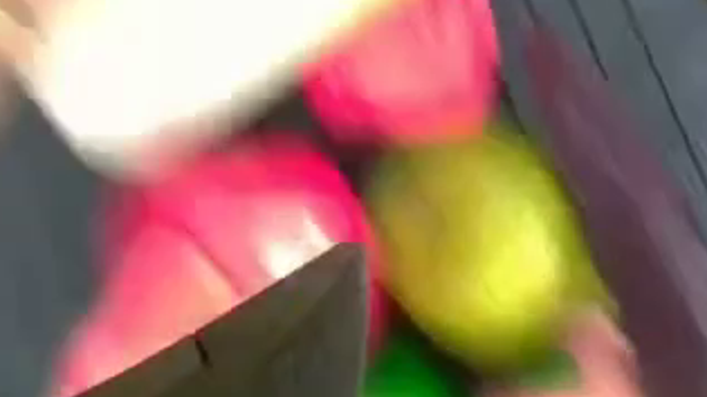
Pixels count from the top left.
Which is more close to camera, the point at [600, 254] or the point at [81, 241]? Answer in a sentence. In the comparison between the point at [600, 254] and the point at [81, 241], the closer to the camera is the point at [600, 254].
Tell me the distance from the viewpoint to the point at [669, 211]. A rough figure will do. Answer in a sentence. From the lens, the point at [669, 211] is about 0.22 m away.
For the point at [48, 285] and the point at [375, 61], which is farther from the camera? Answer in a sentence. Out of the point at [48, 285] and the point at [375, 61], the one further from the camera is the point at [48, 285].
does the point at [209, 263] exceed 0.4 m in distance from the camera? no
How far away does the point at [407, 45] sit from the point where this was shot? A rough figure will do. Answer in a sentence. In this image, the depth of the point at [407, 45] is roughly 0.23 m.
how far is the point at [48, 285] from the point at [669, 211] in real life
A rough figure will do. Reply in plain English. Straight-line distance, the point at [669, 211] to the point at [48, 285]: 0.23 m.
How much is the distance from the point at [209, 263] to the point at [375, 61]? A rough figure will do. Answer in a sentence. From the point at [209, 263] to the point at [375, 61] it is 0.08 m.
